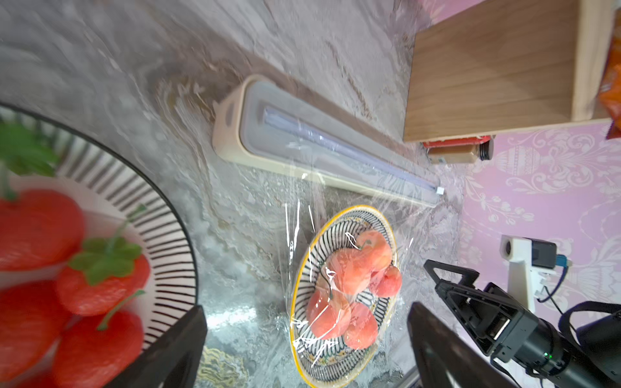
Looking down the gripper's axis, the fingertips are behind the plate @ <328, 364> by 8.7 cm.
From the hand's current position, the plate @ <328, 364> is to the right.
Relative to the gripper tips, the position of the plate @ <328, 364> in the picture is lower.
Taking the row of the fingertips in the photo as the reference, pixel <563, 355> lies below it.
